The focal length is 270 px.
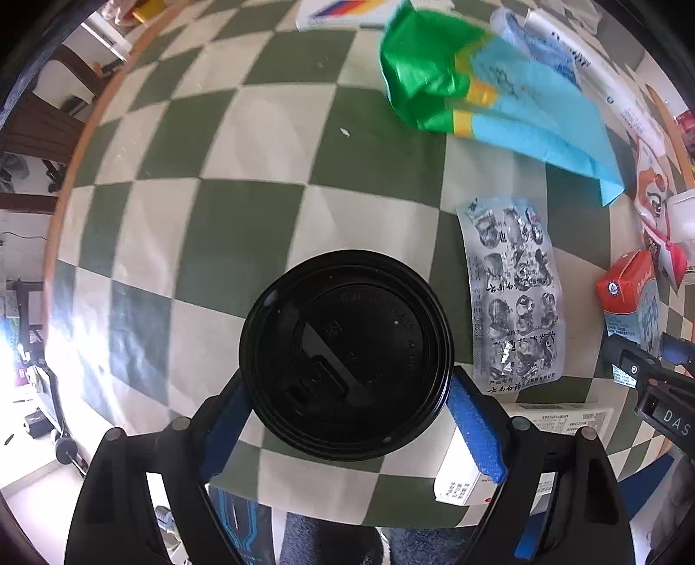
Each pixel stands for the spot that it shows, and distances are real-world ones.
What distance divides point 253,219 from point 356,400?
0.338 feet

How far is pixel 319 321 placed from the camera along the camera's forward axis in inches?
4.12

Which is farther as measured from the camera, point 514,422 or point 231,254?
point 231,254

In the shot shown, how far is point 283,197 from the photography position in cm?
13.1

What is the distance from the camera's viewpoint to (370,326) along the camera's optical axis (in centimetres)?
10.4

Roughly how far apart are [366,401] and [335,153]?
12.4 centimetres

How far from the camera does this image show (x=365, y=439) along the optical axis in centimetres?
9.7

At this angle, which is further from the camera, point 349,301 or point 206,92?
point 206,92

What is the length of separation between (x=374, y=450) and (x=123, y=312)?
18.2 centimetres

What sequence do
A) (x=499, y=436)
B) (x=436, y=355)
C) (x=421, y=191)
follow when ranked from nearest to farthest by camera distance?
(x=499, y=436) < (x=436, y=355) < (x=421, y=191)

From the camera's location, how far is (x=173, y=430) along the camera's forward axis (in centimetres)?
6.3

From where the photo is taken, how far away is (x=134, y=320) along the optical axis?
0.137 meters

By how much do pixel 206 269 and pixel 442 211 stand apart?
132mm

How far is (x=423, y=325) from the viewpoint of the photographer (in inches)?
4.03

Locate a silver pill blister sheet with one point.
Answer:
(515, 291)

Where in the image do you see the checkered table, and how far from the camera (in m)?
(209, 226), 0.132 m

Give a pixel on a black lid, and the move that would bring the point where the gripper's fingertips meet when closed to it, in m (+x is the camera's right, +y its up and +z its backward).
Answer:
[346, 354], offset (-0.001, 0.011, 0.025)

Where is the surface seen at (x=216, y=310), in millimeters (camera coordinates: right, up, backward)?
(-74, -8, -135)

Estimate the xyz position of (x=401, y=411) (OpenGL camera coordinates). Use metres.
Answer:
(0.021, -0.047, -0.100)

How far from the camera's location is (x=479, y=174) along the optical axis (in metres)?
0.127
